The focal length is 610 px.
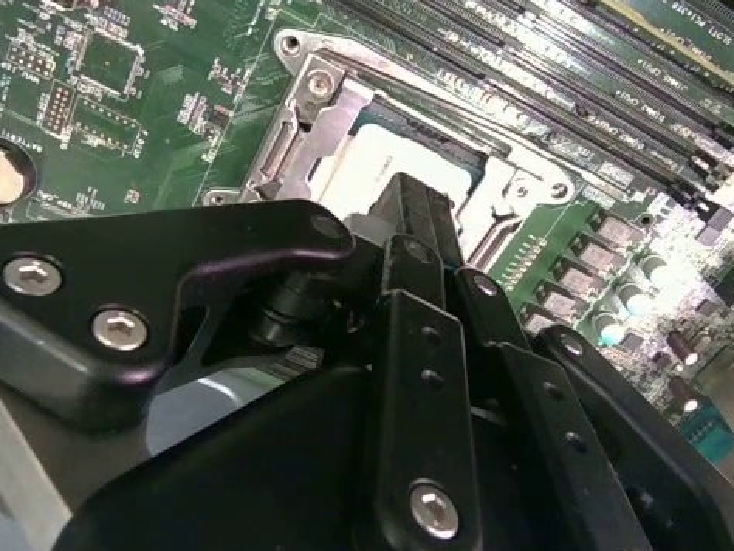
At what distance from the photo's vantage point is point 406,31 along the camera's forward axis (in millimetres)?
172

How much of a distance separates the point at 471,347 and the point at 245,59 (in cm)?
11.7

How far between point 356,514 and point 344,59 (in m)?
0.141

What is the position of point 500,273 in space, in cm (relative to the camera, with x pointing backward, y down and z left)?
(-21.3, -0.1, -4.6)

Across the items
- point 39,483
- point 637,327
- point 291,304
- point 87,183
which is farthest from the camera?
point 637,327

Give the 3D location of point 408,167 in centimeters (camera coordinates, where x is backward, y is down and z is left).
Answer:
(-18.6, -3.3, -1.3)

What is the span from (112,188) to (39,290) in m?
0.141

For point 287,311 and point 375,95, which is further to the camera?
point 375,95

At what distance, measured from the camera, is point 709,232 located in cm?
20.4

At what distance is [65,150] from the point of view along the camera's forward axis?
193 millimetres

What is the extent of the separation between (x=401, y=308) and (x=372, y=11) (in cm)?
10.9

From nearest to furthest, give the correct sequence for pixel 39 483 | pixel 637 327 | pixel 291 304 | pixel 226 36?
pixel 39 483 < pixel 291 304 < pixel 226 36 < pixel 637 327

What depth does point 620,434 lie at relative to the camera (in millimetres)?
104

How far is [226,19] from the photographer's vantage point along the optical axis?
0.173m

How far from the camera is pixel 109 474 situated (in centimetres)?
6.7

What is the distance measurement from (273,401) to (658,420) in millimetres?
71

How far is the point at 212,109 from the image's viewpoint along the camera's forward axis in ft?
0.610

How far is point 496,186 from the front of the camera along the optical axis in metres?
0.191

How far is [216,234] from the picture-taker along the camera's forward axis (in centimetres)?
9.4

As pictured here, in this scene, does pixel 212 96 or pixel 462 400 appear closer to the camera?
pixel 462 400

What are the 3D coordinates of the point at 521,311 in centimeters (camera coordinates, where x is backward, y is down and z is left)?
(-22.0, 1.3, -5.5)

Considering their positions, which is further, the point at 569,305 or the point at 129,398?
the point at 569,305
